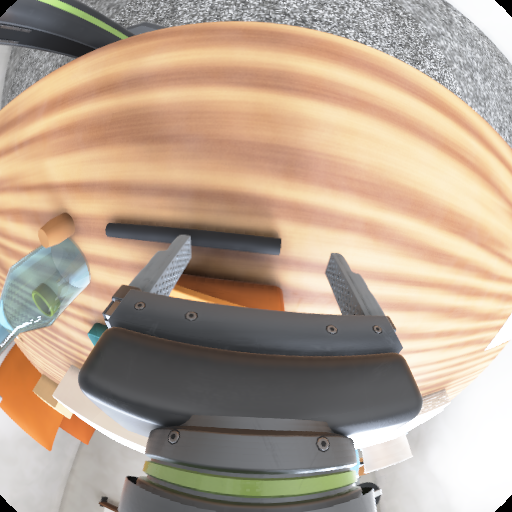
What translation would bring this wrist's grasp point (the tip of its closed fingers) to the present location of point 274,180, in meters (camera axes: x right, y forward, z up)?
(0.012, 0.007, 0.063)

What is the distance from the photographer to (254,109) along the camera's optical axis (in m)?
0.14

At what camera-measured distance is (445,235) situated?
0.599ft

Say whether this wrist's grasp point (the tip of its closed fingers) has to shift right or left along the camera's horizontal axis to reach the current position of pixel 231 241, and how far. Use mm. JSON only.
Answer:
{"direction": "left", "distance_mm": 25}

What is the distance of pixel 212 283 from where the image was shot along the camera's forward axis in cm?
20.8

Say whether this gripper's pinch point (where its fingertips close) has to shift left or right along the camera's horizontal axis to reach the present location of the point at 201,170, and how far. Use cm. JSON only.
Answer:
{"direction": "left", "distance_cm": 5.0}

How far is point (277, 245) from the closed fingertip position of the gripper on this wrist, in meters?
0.03

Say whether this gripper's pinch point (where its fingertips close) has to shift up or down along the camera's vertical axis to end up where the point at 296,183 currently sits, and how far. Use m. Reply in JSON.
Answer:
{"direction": "up", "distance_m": 0.061}

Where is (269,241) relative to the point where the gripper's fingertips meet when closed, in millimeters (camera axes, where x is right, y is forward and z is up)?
(8, 20, 12)

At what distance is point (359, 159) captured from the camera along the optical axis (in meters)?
0.16

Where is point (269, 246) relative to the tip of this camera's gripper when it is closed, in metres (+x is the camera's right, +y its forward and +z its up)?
(0.008, 0.019, 0.007)

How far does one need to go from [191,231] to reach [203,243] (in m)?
0.02

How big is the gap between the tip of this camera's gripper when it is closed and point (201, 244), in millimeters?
57

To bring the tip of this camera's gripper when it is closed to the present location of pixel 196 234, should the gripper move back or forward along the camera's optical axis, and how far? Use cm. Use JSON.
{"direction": "forward", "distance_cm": 1.9}

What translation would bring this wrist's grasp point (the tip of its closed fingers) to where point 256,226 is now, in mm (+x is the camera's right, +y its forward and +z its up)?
(-3, 27, 26)

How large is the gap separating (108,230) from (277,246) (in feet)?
0.56

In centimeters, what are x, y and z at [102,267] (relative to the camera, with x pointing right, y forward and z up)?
(-19.8, 22.2, -1.5)

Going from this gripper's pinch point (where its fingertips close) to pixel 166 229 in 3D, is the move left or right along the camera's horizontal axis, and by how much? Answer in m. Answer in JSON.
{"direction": "left", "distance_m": 0.086}

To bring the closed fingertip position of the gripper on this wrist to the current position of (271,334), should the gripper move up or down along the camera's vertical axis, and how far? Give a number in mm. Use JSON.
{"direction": "down", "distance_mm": 27}
